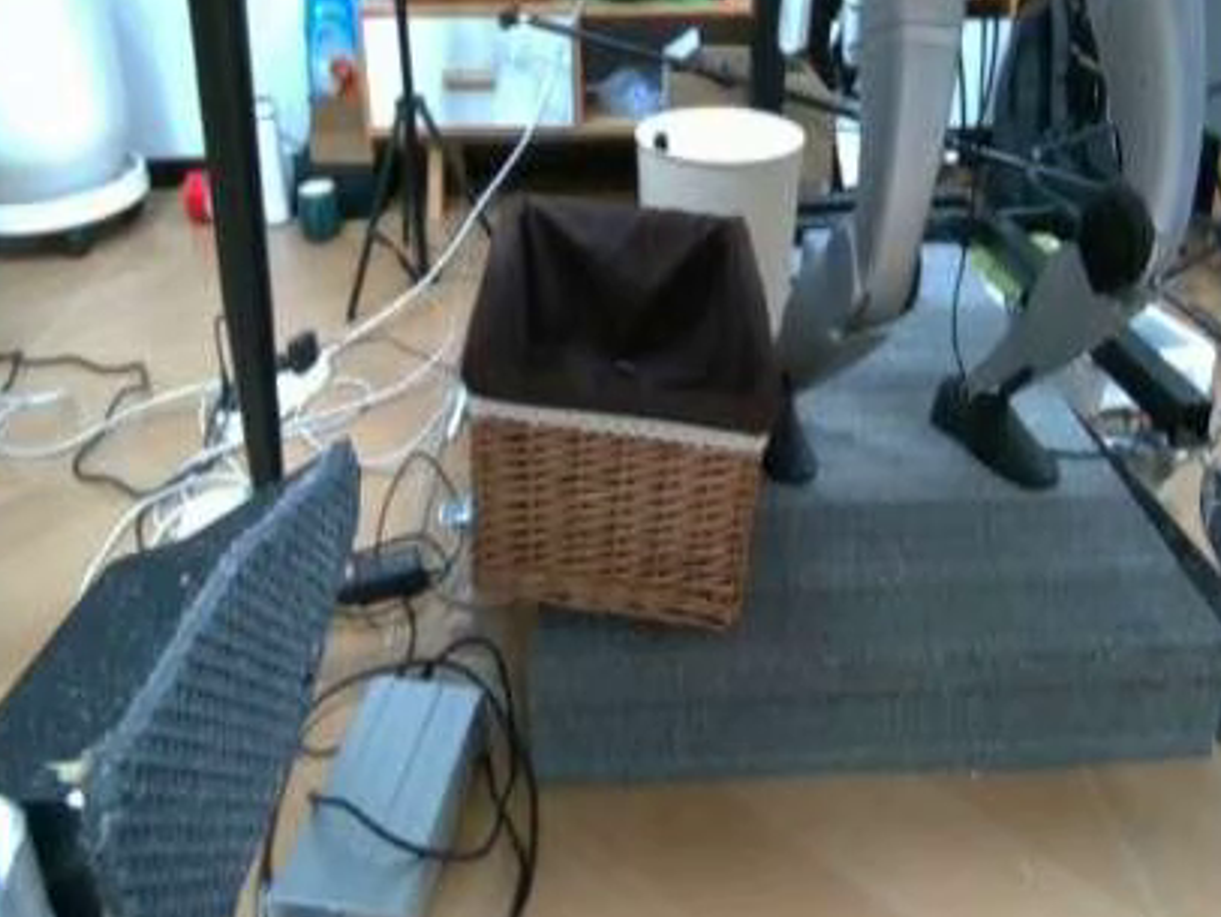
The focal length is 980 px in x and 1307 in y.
Measured along its longest side, the wicker basket seen at x=615, y=440 is about 29 cm.
